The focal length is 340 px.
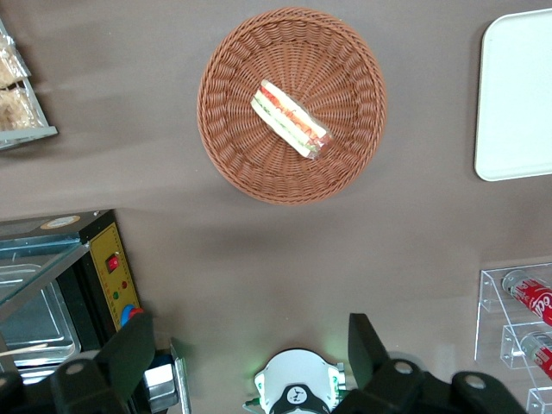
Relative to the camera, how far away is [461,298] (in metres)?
0.690

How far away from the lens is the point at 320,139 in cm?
45.7

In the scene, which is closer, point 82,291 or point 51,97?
point 82,291

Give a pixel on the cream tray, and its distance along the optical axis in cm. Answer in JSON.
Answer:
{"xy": [517, 95], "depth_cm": 55.7}

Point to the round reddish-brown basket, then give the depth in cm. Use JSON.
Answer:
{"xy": [227, 129], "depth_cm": 56.4}

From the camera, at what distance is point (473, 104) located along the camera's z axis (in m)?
0.565

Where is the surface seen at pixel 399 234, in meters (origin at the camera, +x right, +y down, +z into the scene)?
(0.234, 0.044, 0.643)

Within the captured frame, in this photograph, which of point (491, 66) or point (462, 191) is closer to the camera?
point (491, 66)

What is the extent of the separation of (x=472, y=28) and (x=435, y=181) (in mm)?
250

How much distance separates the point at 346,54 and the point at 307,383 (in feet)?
1.923

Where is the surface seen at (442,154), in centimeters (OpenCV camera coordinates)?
(29.3, -10.1, 59.3)

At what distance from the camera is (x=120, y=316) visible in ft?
1.947

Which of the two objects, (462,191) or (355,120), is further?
(462,191)

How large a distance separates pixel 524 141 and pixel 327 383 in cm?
58.3

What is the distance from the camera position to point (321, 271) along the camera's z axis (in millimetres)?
669

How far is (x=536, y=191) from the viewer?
0.614 m

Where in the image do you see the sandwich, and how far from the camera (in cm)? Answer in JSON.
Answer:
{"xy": [288, 119], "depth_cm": 48.0}

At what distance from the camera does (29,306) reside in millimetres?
571

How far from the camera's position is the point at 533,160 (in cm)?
59.3

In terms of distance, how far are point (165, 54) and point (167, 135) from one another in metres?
0.130
